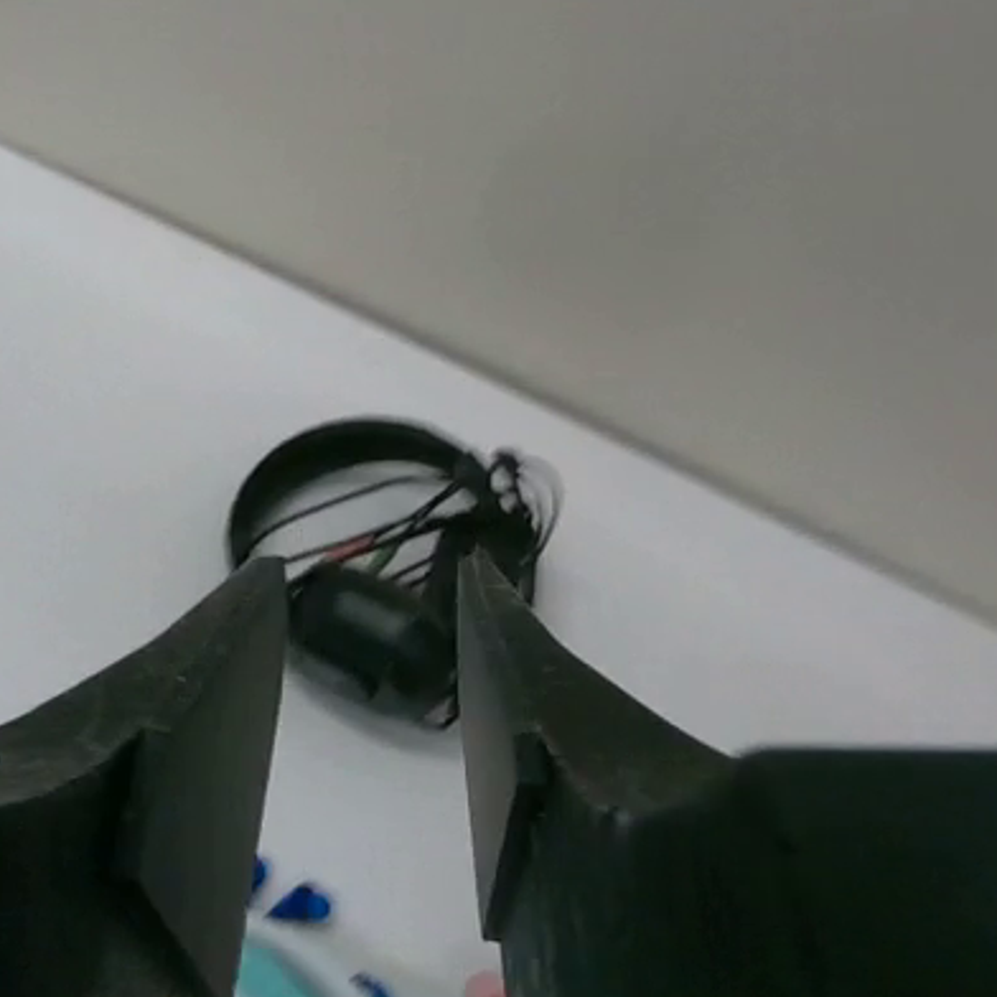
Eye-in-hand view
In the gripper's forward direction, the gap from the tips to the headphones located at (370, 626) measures 6.4 inches.
